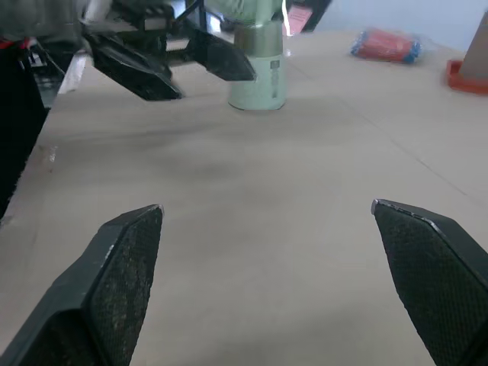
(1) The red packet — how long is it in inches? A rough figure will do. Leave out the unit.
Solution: 5
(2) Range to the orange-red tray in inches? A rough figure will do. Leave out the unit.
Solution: 16
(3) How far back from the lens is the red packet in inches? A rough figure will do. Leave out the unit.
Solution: 21
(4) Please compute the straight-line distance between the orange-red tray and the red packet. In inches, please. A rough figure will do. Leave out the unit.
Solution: 7
